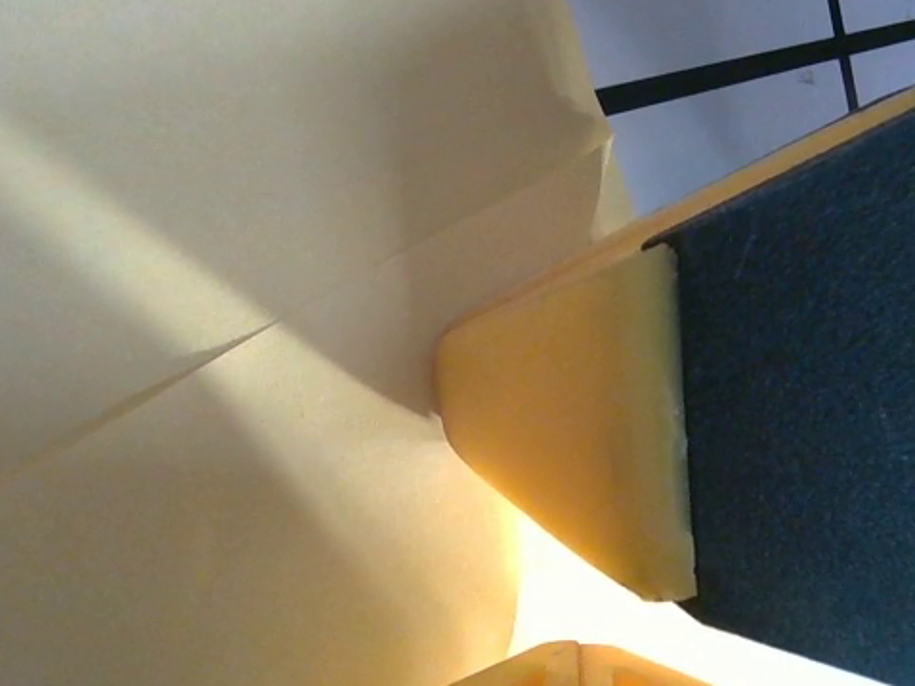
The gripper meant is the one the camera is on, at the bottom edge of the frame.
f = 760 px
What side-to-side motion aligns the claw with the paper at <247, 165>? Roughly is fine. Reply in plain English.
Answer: Measured sideways from the fingers, the position of the paper at <247, 165> is 3 centimeters to the left.
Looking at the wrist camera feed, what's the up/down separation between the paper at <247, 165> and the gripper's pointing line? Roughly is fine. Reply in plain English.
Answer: To bring the jaws onto the paper at <247, 165> vertically in the wrist view, the gripper should travel 6 centimeters up.
